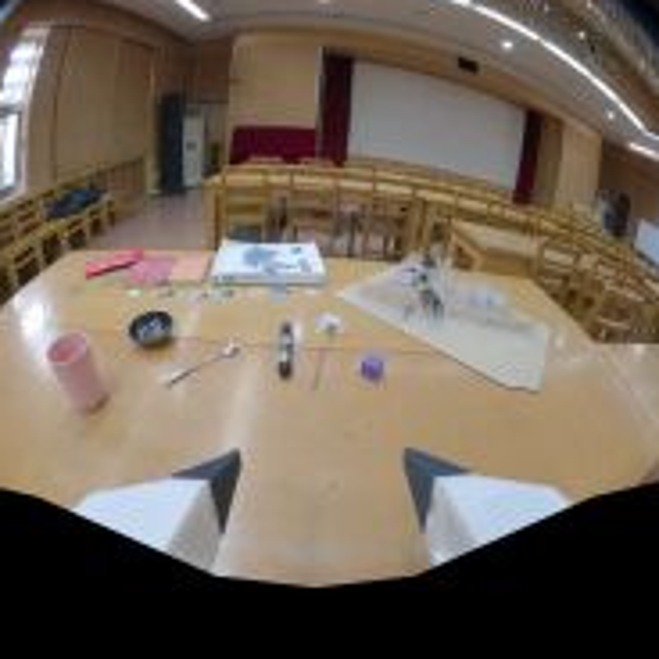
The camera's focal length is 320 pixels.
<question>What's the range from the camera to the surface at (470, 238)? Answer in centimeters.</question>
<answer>around 151.0 cm</answer>
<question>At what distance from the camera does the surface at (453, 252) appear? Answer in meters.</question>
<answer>around 1.732 m</answer>
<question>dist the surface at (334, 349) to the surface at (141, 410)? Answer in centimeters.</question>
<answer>around 35.1 cm</answer>
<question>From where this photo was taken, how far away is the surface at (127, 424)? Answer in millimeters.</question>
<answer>around 369 mm</answer>
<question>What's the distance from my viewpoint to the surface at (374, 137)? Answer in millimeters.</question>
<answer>around 5760 mm</answer>
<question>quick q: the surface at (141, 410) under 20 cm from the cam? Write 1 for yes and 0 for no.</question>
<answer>0</answer>
